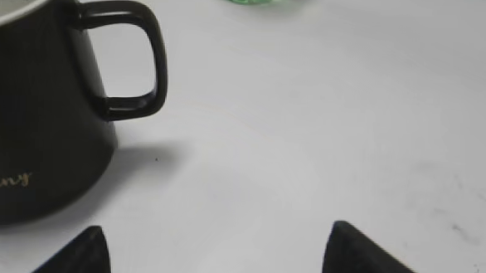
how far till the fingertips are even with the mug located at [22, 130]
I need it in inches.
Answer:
It's 1.8 in.
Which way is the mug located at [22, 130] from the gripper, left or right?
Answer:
Left!
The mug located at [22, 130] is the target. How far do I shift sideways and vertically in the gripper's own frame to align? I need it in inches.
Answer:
Move the gripper 2.8 in left and 1.0 in up.
